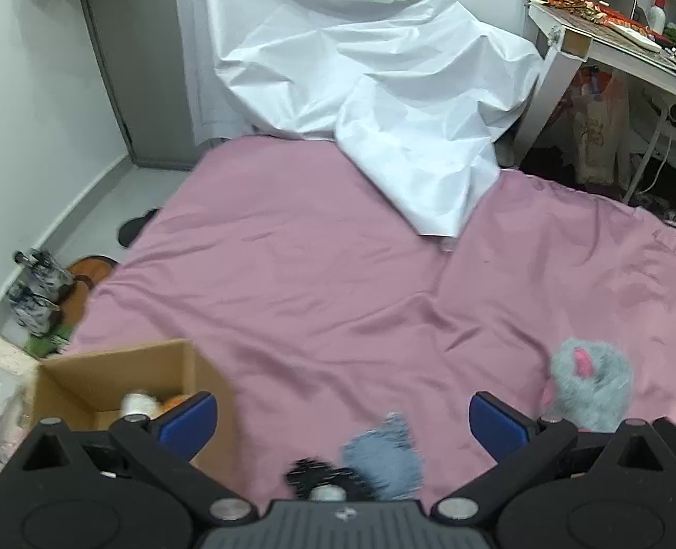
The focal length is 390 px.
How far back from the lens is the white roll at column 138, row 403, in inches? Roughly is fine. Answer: 10
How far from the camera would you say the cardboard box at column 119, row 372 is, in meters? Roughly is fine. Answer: 0.26
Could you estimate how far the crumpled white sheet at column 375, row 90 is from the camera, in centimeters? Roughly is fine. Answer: 56
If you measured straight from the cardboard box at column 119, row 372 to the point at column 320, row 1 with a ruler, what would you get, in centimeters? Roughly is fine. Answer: 67
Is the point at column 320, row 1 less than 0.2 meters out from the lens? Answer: No
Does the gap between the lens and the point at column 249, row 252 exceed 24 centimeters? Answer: Yes
